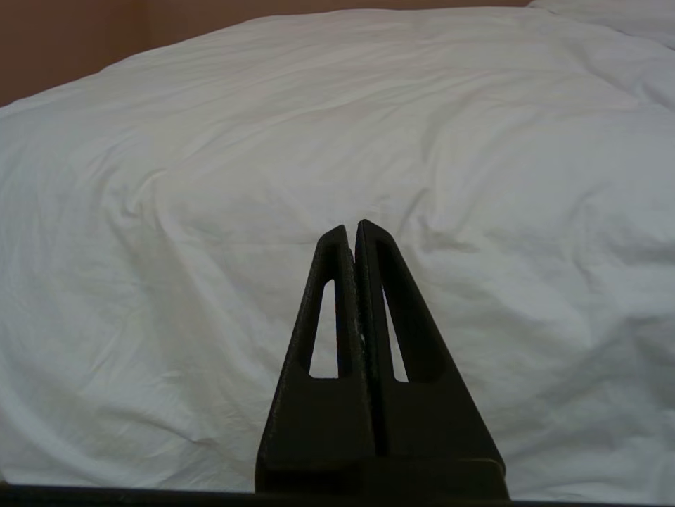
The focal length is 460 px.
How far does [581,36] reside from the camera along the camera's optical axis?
1.07m

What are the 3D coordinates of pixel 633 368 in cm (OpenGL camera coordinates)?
(27.7, -10.8, -43.8)

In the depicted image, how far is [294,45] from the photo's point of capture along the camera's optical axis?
1059 millimetres

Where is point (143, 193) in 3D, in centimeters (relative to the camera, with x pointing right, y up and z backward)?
(-20.9, 6.5, -48.5)

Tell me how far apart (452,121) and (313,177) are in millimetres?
188

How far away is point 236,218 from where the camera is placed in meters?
0.47

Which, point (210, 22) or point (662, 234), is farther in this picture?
point (210, 22)

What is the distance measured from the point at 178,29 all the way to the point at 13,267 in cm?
257.4

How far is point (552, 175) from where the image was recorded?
474 mm

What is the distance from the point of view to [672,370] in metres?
0.44

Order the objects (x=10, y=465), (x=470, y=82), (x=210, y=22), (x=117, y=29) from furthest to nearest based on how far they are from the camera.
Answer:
(x=210, y=22), (x=117, y=29), (x=470, y=82), (x=10, y=465)

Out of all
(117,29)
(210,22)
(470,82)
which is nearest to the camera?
(470,82)

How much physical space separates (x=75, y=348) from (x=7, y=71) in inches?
64.08

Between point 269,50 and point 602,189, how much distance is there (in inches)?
31.17

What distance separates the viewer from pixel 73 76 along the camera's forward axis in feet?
6.40

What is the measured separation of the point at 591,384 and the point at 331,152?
34.4 cm

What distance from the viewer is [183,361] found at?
1.543 ft

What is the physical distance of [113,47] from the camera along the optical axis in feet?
7.38

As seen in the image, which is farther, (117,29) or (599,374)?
(117,29)

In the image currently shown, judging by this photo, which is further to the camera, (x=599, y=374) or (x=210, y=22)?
(x=210, y=22)

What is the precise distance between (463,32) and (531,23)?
252mm

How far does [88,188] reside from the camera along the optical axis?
0.49 meters

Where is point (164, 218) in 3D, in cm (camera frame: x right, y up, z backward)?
(-18.2, 3.7, -47.2)
